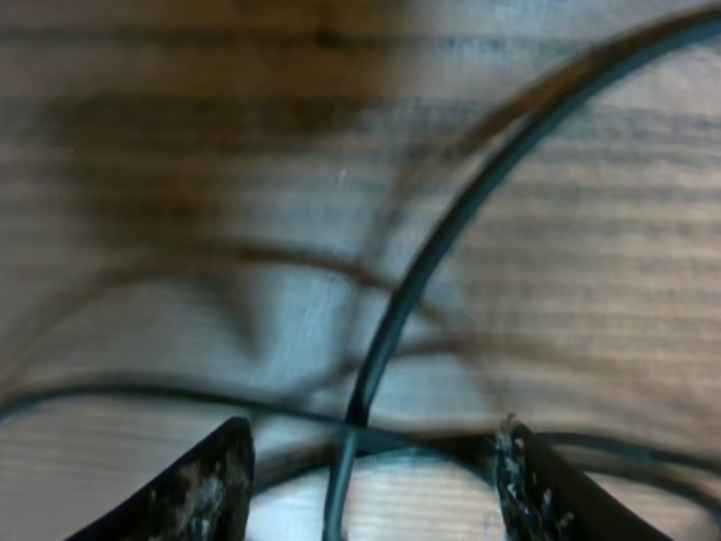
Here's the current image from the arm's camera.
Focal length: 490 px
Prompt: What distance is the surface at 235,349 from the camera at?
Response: Looks like 104 millimeters.

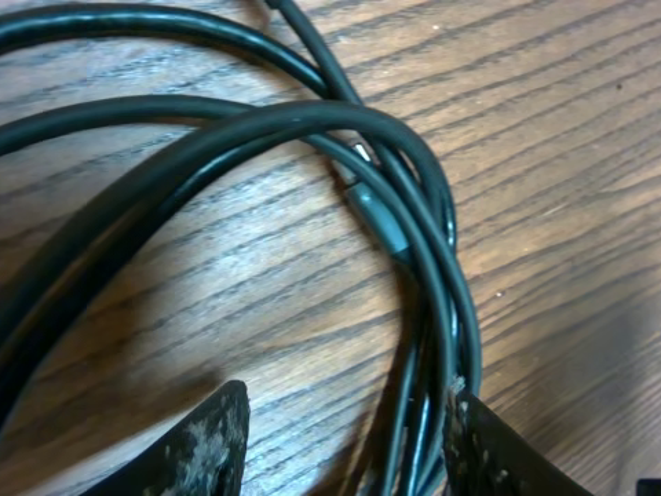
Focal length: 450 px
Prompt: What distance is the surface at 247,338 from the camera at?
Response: Looks like 107 millimeters.

